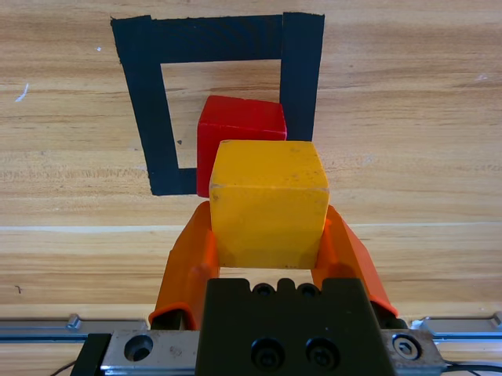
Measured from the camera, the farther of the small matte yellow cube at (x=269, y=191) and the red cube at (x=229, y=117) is the red cube.
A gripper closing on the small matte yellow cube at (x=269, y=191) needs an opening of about 4.2 cm.
